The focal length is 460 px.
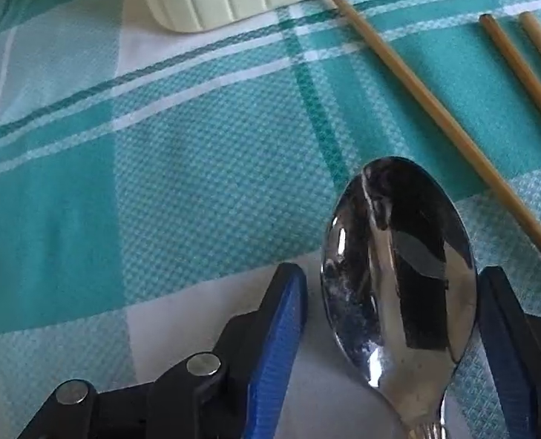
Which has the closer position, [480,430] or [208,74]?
[480,430]

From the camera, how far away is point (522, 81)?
0.14 m

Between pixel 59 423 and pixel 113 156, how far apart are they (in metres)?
0.11

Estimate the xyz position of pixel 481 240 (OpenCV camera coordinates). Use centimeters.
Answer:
(6.0, 0.7, 12.2)

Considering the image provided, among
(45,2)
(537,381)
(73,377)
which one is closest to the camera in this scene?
(537,381)

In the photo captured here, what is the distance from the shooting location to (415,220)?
0.356ft

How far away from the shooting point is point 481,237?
0.12m

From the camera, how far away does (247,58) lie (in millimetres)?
170

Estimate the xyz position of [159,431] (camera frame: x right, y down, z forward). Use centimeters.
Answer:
(-2.0, 3.5, 7.0)

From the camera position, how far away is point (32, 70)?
20.2 cm

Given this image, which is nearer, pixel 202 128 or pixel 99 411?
pixel 99 411

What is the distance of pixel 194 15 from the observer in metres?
0.18

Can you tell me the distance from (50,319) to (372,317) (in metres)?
0.11

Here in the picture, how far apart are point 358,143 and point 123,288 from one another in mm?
89

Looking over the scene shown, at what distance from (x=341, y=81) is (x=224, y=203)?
0.196 feet

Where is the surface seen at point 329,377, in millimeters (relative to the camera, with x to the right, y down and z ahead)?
(14, 42, 117)

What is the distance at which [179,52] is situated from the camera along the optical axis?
7.13 inches

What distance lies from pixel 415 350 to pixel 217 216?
0.07 meters

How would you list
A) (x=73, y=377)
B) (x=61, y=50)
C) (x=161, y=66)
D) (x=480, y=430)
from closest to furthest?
(x=480, y=430), (x=73, y=377), (x=161, y=66), (x=61, y=50)

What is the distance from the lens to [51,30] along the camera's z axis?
0.21m

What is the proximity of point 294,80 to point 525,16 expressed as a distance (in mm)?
98

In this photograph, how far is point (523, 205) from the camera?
0.12m

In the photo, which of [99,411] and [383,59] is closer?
[99,411]
